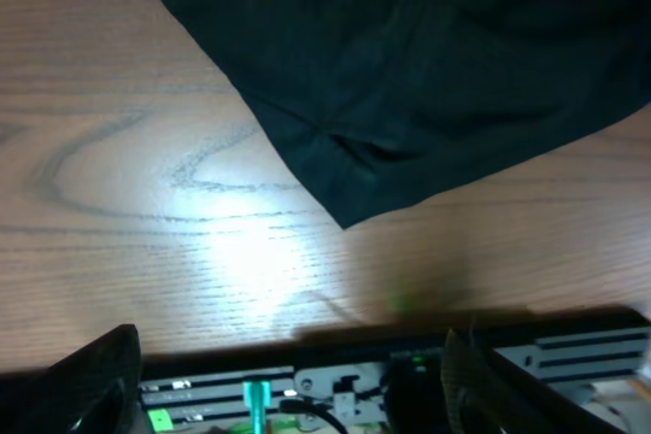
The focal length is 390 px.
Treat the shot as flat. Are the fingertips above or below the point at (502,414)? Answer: Above.
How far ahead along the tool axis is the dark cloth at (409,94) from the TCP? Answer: Roughly 19.0 centimetres.
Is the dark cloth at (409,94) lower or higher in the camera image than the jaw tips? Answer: Higher.
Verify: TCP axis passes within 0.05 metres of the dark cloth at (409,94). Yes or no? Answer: no
